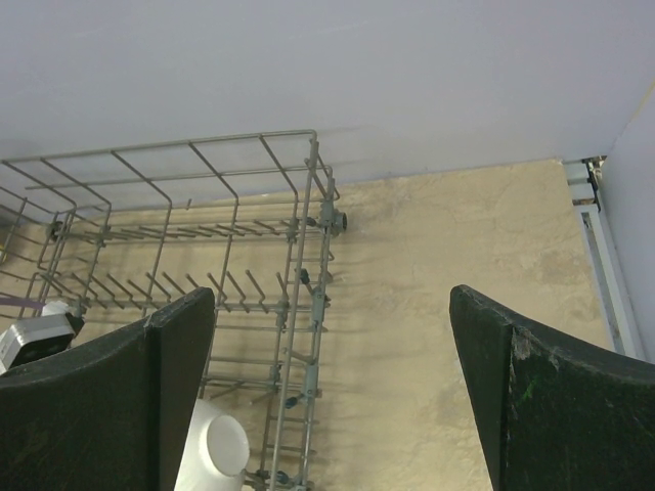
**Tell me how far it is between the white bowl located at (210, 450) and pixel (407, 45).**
Around 41.2 cm.

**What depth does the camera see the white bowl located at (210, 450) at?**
The camera is 35.1 cm from the white bowl located at (210, 450).

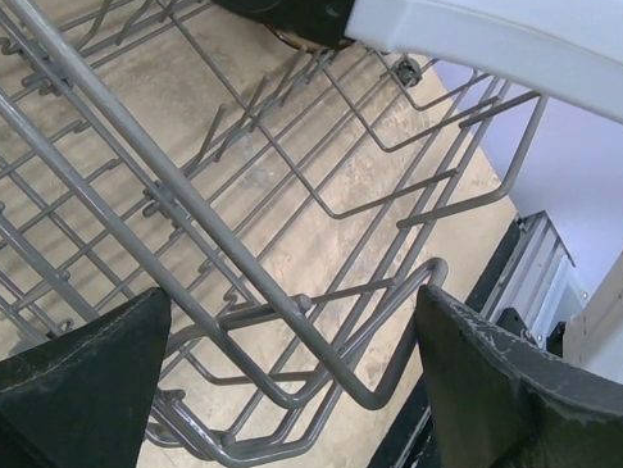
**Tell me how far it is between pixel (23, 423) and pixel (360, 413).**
Around 38.6 cm.

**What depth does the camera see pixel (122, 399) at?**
The camera is 11.1 cm from pixel (122, 399).

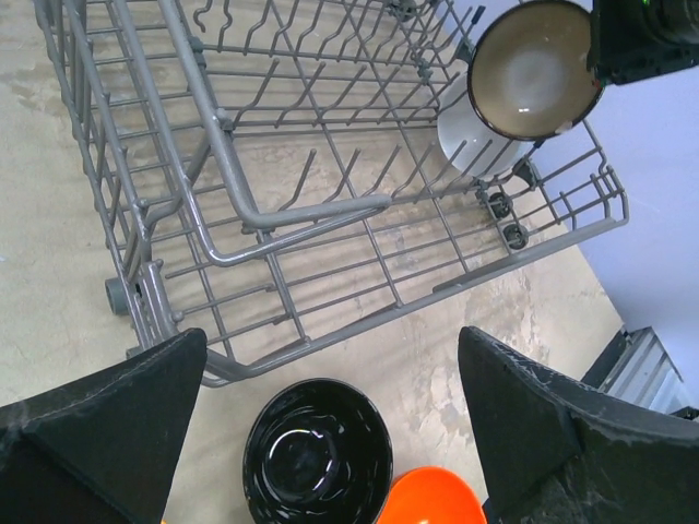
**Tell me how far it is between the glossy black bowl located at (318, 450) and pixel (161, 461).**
Around 24.2 cm.

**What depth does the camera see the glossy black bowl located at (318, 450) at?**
The camera is 33.4 cm from the glossy black bowl located at (318, 450).

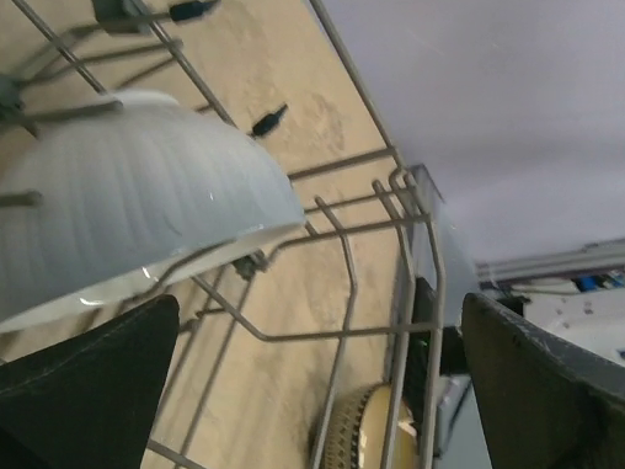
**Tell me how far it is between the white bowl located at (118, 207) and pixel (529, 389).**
Around 11.7 cm.

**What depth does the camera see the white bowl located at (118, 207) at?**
The camera is 14.2 cm from the white bowl located at (118, 207).

